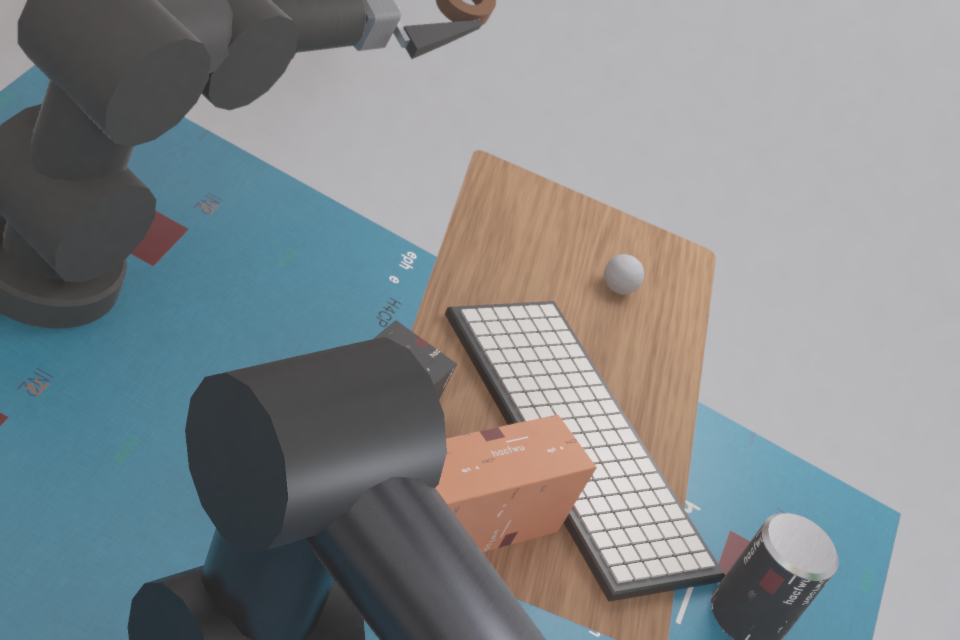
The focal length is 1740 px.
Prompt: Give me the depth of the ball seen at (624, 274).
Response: 1.84 meters

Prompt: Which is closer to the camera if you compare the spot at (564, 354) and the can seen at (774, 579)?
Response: the can seen at (774, 579)

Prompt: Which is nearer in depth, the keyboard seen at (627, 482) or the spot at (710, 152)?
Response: the keyboard seen at (627, 482)

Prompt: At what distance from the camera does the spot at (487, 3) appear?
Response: 1.79 meters

